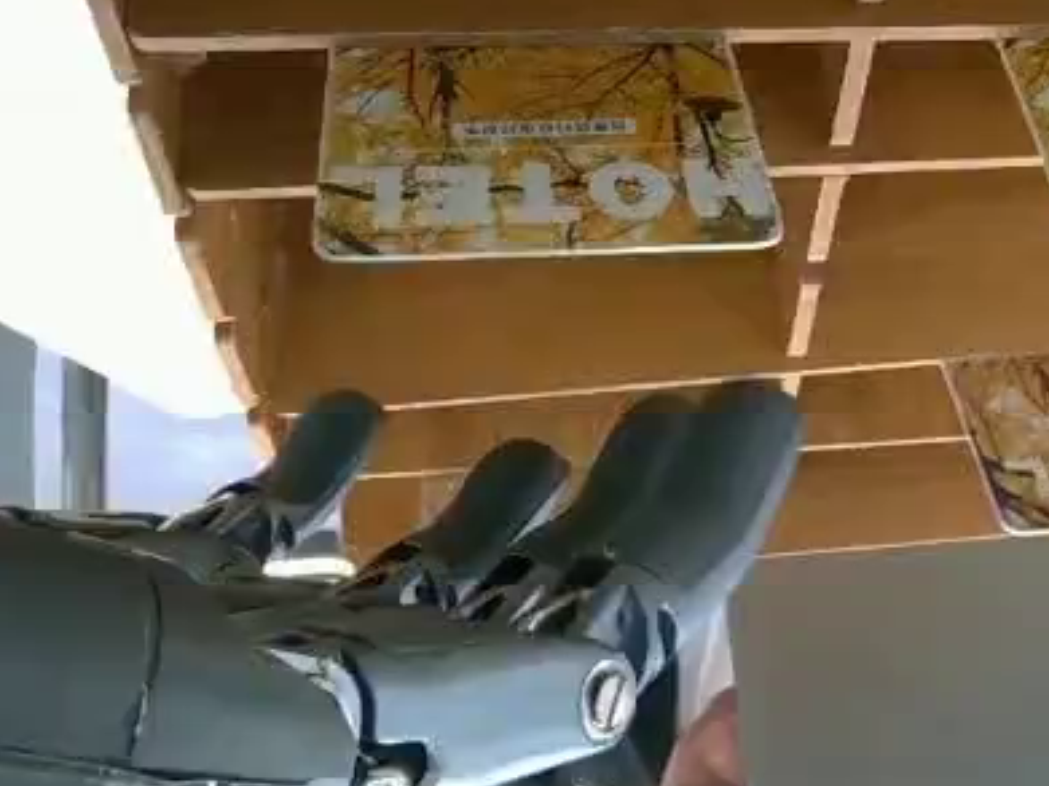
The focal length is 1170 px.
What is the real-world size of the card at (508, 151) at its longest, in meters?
Somewhere around 0.052m.
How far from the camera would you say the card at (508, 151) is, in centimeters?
About 13.9cm from the camera.
